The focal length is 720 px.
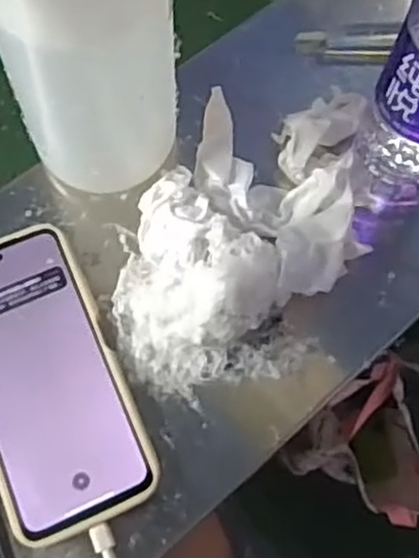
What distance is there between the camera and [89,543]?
40.1cm

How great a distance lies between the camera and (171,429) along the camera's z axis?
421 millimetres

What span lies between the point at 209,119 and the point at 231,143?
0.024 meters

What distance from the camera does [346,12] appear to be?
20.23 inches

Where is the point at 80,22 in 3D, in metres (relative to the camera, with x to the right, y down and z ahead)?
(-0.060, -0.120, 0.329)

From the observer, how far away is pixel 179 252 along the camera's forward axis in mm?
427

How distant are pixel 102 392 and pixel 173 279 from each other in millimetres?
75

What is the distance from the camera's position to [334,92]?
487 mm

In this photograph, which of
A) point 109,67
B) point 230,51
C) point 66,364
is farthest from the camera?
point 230,51

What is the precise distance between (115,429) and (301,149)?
0.203 metres

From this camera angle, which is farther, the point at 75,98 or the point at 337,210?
the point at 337,210

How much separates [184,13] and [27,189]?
0.197 metres

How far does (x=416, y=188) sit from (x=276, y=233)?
0.338ft

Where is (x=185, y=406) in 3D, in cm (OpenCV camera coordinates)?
(-1.4, 7.3, 42.5)

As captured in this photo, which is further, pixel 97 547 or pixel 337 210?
pixel 337 210

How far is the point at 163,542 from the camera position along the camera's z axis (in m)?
0.403

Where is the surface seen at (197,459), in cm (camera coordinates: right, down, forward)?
(-0.7, 10.1, 41.6)

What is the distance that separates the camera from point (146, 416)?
1.381ft

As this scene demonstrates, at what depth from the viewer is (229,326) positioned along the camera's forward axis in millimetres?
401

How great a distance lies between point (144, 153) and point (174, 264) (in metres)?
0.075

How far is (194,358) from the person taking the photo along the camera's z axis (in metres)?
0.429

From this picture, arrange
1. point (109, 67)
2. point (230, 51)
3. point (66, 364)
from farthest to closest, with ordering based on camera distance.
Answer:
point (230, 51)
point (66, 364)
point (109, 67)

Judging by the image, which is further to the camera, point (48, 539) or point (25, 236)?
point (25, 236)
